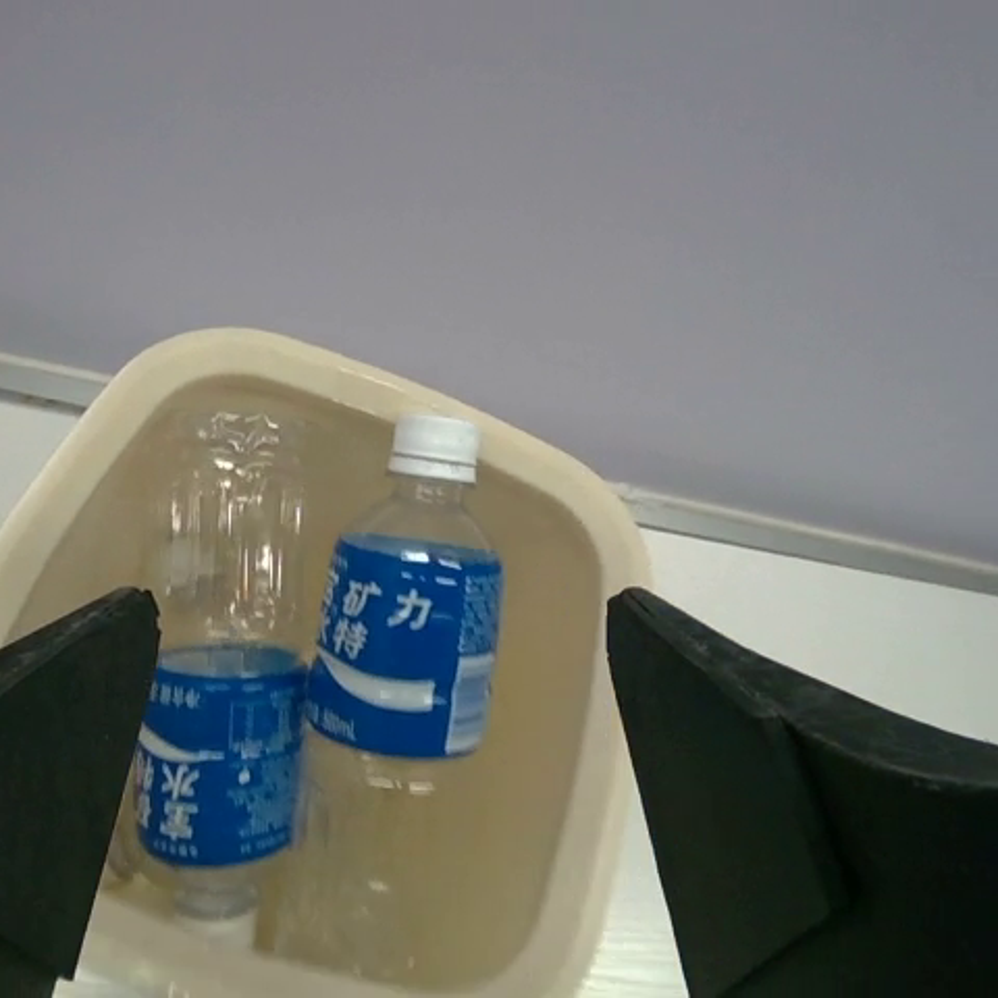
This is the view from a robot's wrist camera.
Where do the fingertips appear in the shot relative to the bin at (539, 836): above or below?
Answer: Above
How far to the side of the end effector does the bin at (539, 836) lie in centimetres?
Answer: right: 4
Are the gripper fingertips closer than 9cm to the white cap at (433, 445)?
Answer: Nope
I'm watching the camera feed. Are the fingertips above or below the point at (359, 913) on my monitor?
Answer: Above
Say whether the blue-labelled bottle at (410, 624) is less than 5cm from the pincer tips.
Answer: Nope
